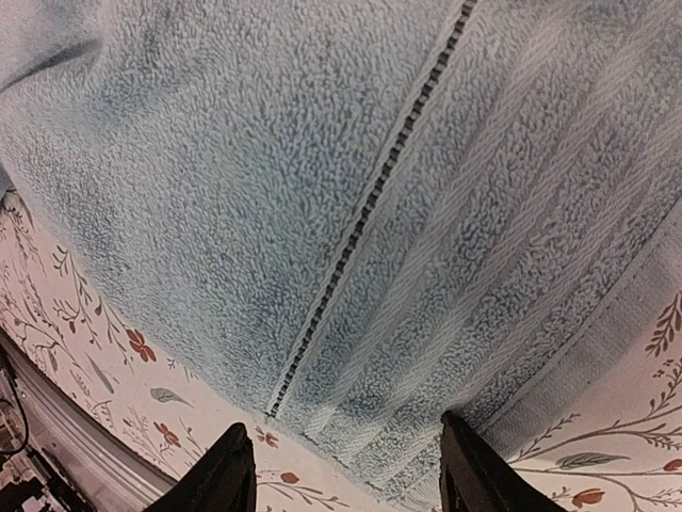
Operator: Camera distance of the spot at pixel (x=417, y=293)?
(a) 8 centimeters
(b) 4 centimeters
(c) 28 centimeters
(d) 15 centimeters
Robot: a
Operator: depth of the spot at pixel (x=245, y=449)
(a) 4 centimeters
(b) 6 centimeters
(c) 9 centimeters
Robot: c
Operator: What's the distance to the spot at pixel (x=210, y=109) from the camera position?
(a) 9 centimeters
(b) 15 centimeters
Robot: a
